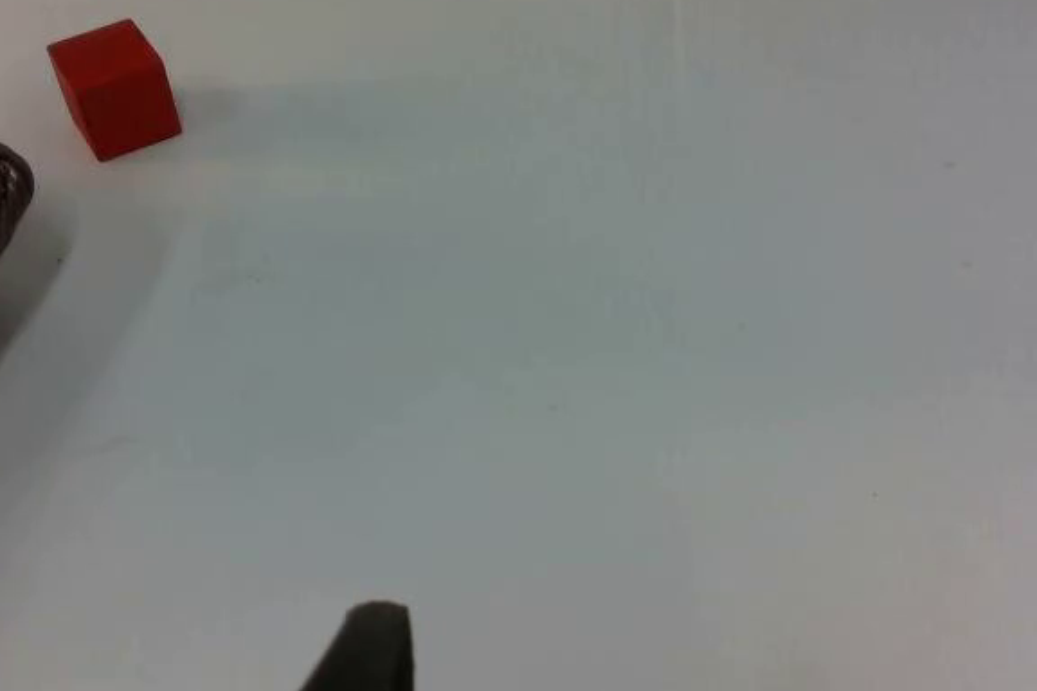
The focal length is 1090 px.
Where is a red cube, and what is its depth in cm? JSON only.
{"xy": [112, 85], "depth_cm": 58.0}
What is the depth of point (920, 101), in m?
0.622
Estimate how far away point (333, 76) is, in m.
0.655
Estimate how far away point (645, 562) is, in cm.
43.6
